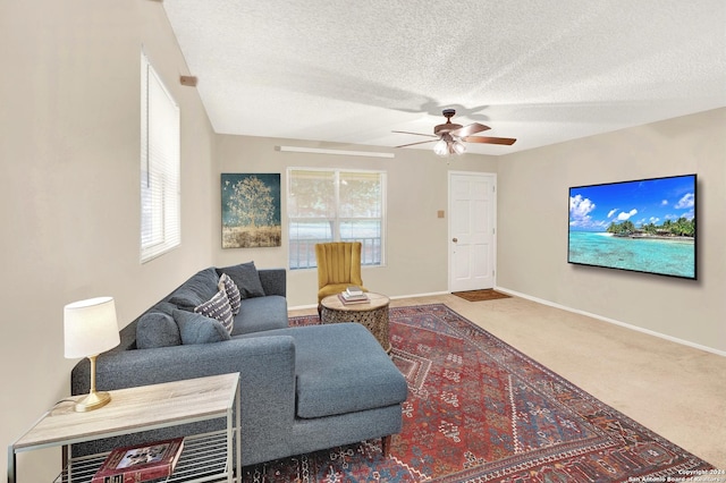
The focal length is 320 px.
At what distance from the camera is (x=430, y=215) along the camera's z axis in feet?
17.8

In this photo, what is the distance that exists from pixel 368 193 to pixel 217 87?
2.65 m

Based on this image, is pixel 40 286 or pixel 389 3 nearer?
pixel 40 286

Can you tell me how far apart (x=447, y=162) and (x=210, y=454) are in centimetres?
514

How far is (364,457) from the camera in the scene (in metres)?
1.77

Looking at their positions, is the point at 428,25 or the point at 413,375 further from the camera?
the point at 413,375

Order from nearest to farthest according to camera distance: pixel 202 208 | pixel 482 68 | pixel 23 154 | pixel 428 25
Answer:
pixel 23 154, pixel 428 25, pixel 482 68, pixel 202 208

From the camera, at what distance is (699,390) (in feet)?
8.11

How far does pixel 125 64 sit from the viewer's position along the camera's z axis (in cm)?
163

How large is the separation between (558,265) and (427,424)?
373 centimetres

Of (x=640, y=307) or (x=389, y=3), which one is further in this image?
(x=640, y=307)

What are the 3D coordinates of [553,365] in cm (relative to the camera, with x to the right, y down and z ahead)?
(170, 111, 288)

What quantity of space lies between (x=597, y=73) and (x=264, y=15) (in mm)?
2471

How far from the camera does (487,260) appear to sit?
5867 mm

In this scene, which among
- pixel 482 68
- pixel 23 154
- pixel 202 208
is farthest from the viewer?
pixel 202 208

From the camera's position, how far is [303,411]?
1576mm

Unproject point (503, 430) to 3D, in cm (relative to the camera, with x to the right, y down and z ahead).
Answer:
(87, 117, 200)

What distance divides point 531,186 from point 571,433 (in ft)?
13.3

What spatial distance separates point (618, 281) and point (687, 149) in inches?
63.6

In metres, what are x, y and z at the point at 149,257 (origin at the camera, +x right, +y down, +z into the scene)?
(-1.32, 0.10, 1.99)

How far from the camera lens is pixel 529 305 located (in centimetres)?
485

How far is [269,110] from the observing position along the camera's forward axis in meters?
3.46

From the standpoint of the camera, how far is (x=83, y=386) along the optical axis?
49.4 inches
